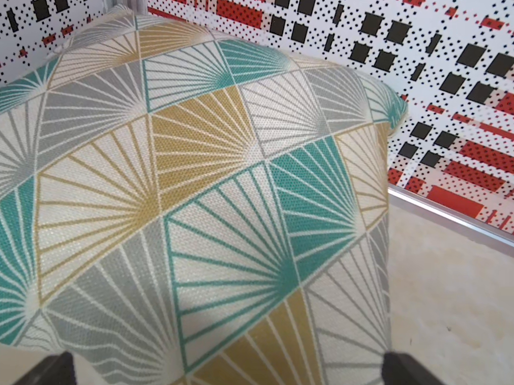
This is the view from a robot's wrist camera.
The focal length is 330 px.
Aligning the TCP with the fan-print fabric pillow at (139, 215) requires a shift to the left.
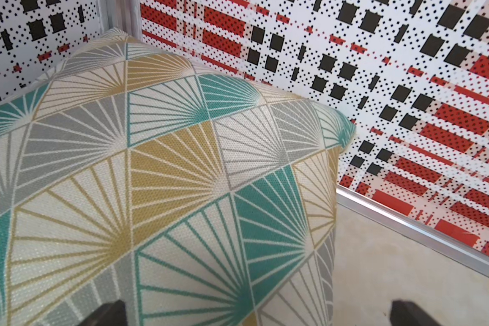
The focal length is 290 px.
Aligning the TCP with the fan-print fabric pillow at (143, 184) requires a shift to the left.
